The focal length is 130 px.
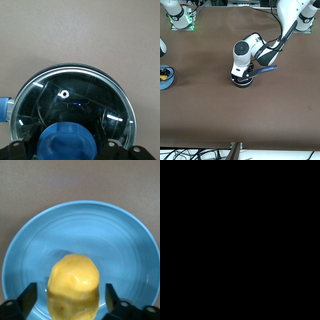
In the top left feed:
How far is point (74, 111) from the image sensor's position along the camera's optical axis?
15.1cm

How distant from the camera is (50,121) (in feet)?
0.49

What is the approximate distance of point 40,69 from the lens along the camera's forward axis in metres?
0.25

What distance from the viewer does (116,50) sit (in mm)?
242

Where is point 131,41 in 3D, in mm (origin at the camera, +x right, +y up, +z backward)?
(95, 71, -239)

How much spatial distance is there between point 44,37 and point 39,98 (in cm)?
13.2

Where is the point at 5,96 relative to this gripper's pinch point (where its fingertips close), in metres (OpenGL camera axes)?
(-0.135, 0.031, -0.092)

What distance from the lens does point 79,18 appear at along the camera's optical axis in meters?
0.23

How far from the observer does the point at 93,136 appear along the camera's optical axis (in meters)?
0.14

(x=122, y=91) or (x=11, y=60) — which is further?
(x=11, y=60)

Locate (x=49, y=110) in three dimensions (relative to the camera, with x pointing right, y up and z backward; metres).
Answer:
(-0.037, -0.037, -0.153)

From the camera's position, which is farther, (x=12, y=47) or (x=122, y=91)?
(x=12, y=47)

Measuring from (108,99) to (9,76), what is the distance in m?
0.20

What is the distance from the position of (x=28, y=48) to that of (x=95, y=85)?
0.16m

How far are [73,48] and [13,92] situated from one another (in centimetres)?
14.9

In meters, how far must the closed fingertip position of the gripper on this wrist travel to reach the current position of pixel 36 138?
0.04

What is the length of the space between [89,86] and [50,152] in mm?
81

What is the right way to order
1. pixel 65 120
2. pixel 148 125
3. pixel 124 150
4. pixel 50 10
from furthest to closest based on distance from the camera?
pixel 148 125, pixel 50 10, pixel 65 120, pixel 124 150

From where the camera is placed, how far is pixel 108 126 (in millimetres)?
158

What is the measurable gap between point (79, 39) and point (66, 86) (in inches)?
4.69

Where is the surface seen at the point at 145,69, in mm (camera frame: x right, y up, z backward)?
(124, 19, -247)

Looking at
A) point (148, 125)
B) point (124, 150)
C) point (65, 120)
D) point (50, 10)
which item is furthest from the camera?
point (148, 125)

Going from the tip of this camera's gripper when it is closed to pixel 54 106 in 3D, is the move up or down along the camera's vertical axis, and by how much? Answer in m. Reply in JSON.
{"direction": "up", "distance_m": 0.033}

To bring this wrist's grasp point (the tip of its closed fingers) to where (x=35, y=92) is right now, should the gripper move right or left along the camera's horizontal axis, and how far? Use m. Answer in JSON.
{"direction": "left", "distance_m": 0.039}

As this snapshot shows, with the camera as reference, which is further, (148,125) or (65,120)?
(148,125)

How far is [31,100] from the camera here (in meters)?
0.16

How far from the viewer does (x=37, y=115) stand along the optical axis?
155 mm
